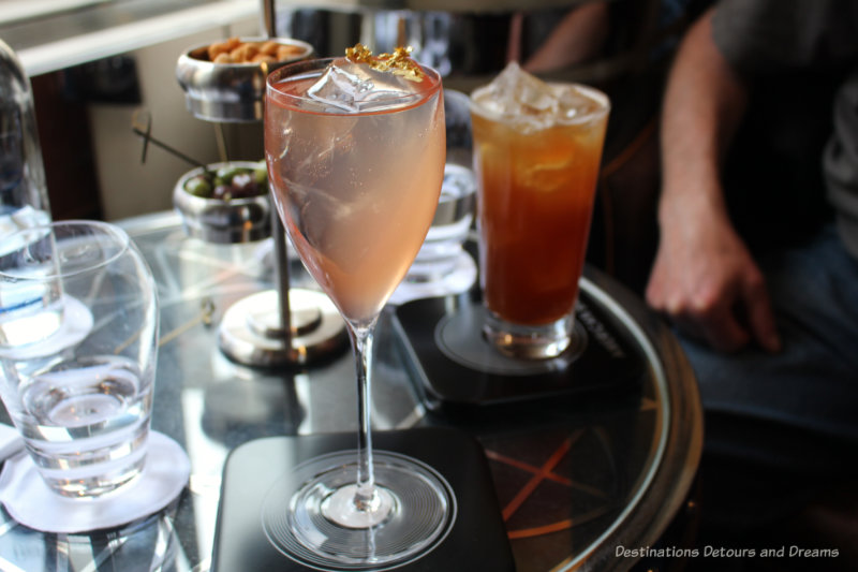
<question>What would a ruler say the metal bowl of nuts @ (234, 75) is, lengthwise, in centimetres? Reply in plain English.</question>
<answer>The estimated length of the metal bowl of nuts @ (234, 75) is 7.4 centimetres.</answer>
<question>What's the span of the black square coaster @ (418, 444) along its longest direction, in centimetres? Reply in plain English.</question>
<answer>In the real world, the longest dimension of the black square coaster @ (418, 444) is about 13.7 centimetres.</answer>
<question>How long does the gold leaf garnish measure from end to end, in centimetres? Reply in plain English.</question>
<answer>The physical length of the gold leaf garnish comes to roughly 3.8 centimetres.</answer>
<question>Which one is closer up, the champagne flute or the black square coaster @ (418, 444)? Reply in plain English.</question>
<answer>Between the champagne flute and the black square coaster @ (418, 444), the one more in the foreground is the champagne flute.</answer>
